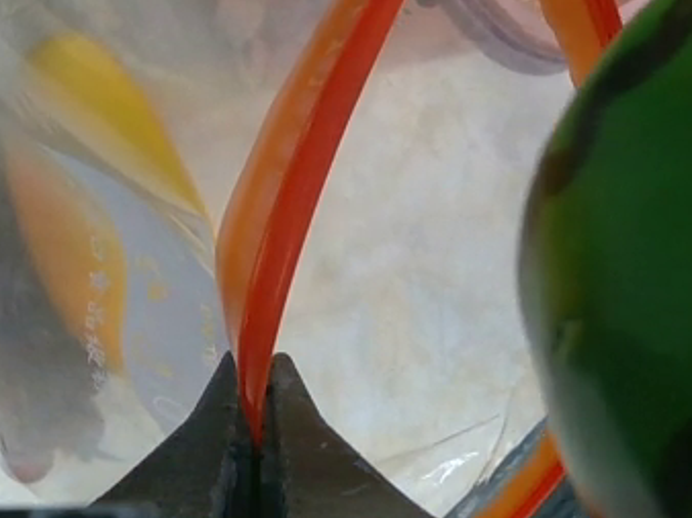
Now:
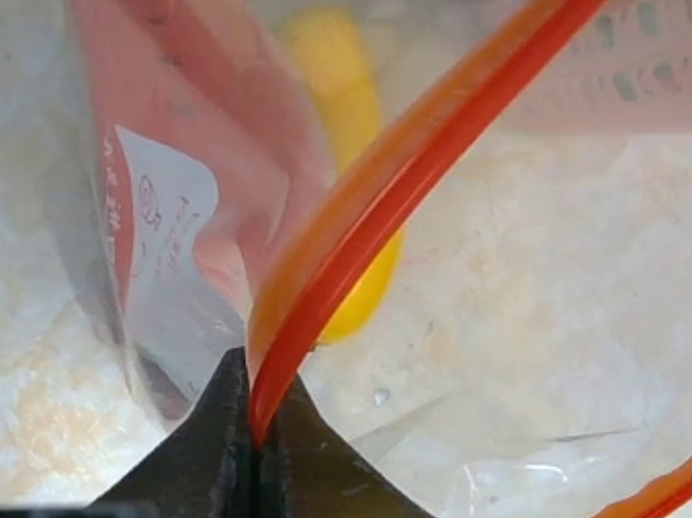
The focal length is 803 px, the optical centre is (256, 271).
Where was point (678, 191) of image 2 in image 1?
[433, 129]
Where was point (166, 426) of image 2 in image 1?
out of view
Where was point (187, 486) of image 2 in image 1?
on the gripper
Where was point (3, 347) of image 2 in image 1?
out of view
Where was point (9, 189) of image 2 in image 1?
out of view
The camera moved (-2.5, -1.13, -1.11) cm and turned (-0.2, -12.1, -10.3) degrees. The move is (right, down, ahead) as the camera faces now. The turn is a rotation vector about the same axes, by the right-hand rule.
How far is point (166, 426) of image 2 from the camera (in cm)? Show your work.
Same point in image 1: out of view, so can't triangulate
Depth by eye ~ 35.9 cm
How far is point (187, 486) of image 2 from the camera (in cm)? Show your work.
Same point in image 1: it moves with the camera, so can't triangulate
Depth by eye ~ 8.7 cm
